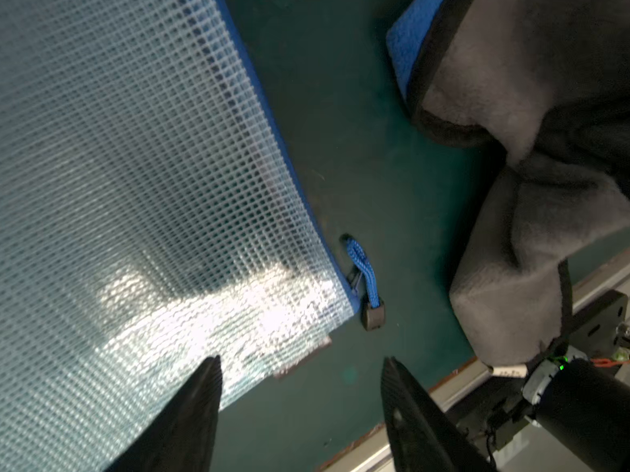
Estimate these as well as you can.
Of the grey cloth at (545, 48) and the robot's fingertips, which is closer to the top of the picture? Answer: The grey cloth at (545, 48).
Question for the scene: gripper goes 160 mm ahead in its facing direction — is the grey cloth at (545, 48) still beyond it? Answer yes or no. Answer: No.
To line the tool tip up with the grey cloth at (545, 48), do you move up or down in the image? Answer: Up.
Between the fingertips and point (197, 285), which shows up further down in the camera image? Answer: The fingertips.
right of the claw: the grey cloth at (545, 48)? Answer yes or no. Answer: Yes.
